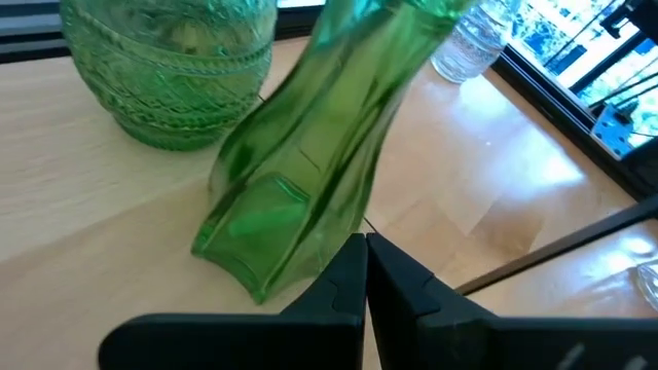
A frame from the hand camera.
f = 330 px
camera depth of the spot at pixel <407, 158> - 29.6 cm.
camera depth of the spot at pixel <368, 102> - 9.4 cm.
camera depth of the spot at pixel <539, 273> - 28.1 cm.
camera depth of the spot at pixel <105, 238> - 12.5 cm.
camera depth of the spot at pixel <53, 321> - 10.5 cm.
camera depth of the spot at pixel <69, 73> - 16.2 cm.
